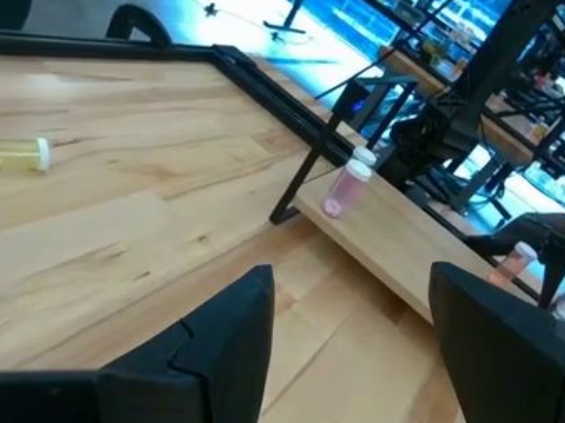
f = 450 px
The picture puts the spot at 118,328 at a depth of 314mm.
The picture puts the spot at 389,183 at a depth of 654mm.
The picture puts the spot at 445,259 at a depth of 528mm.
